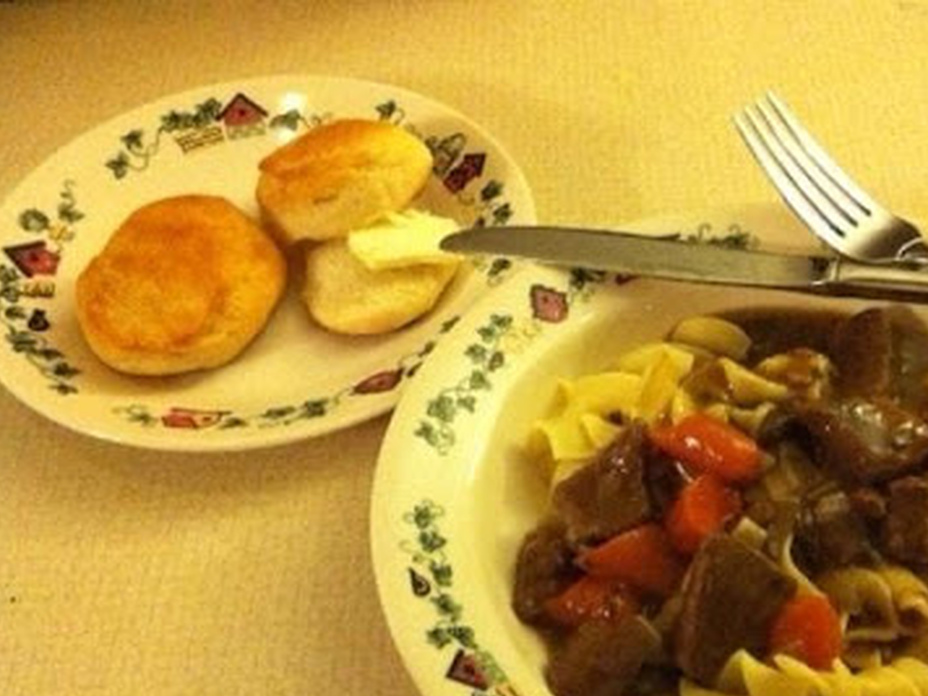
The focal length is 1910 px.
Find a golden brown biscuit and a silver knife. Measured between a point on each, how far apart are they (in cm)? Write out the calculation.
Golden brown biscuit: at (181, 288), depth ≈ 56.5 cm
Silver knife: at (879, 282), depth ≈ 53.2 cm
Gap in the image plane ≈ 20.3 cm
Depth gap = 56.5 − 53.2 = 3.3 cm
Total distance = √(gap in the image plane² + depth gap²) = √(20.3² + 3.3²) = 20.6 cm
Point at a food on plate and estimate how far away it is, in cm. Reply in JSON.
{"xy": [817, 548], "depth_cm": 49.1}
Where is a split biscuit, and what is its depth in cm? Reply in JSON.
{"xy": [340, 178], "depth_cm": 58.3}
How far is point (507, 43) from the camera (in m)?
0.707
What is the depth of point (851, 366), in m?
0.527
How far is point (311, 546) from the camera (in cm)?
53.7
